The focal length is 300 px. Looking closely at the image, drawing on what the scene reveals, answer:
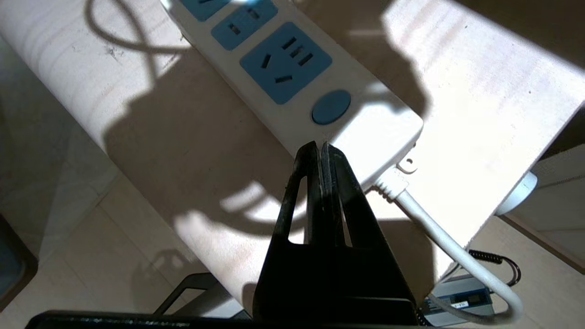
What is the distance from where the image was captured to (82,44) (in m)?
0.19

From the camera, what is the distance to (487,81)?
0.14 m

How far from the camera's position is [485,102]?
14.4 centimetres

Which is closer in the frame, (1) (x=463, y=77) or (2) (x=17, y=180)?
(1) (x=463, y=77)

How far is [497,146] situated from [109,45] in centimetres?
22.9

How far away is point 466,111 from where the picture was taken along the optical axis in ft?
0.48

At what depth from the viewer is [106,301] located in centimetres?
101.8

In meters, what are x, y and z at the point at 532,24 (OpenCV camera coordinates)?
(0.117, -0.068, 0.145)

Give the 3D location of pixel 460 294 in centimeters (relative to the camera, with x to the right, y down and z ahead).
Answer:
(39.9, 30.9, 70.6)

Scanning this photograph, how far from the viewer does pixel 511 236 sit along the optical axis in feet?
2.50

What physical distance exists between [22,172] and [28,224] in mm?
216

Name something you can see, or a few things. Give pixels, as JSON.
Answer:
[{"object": "white cord", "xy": [447, 251]}, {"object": "strip", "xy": [366, 133]}]

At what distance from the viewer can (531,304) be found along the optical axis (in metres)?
0.71

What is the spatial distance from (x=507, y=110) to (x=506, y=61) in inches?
0.98

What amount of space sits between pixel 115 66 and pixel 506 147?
8.76 inches

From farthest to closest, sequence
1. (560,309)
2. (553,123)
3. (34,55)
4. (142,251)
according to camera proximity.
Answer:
(142,251), (560,309), (34,55), (553,123)

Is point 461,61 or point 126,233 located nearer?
point 461,61

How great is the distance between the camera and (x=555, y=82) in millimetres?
139
